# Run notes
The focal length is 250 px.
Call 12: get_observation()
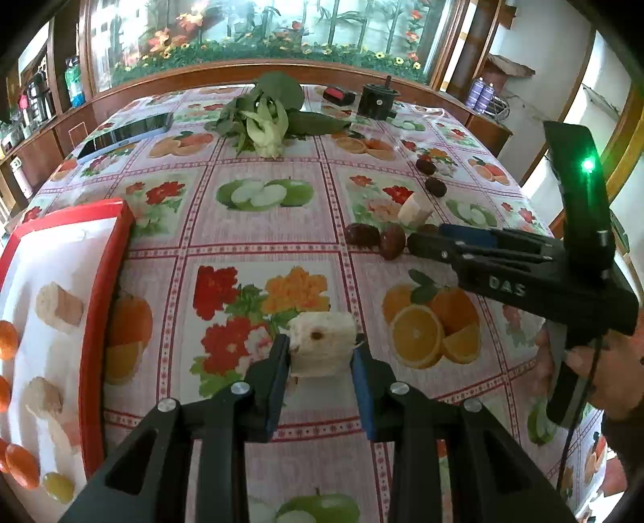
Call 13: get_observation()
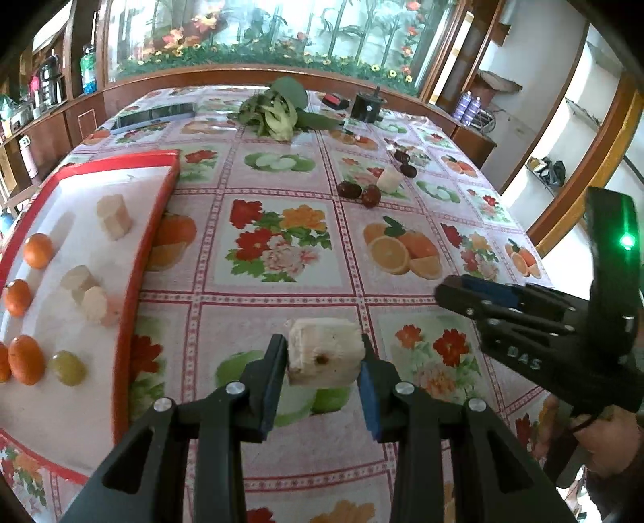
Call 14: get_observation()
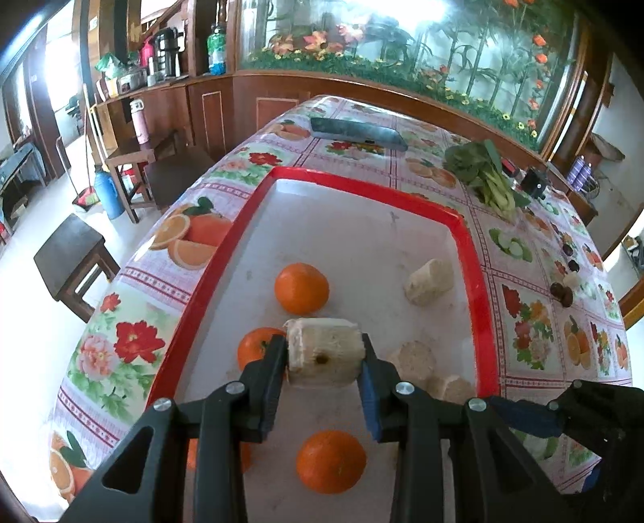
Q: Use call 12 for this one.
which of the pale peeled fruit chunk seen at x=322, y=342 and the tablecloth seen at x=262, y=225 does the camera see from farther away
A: The tablecloth.
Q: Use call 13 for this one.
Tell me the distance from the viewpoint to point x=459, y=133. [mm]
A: Approximately 1107 millimeters.
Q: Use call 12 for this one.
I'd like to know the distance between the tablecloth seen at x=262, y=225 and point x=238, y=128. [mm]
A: Approximately 147 millimeters.
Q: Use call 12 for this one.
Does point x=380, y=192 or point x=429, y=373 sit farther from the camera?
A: Point x=380, y=192.
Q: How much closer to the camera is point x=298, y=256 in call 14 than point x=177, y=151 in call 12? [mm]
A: 37 millimeters.
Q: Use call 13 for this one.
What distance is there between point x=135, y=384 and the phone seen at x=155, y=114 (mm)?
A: Approximately 442 millimeters.
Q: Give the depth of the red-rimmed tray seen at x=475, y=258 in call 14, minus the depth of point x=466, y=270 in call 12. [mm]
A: 74 millimeters.
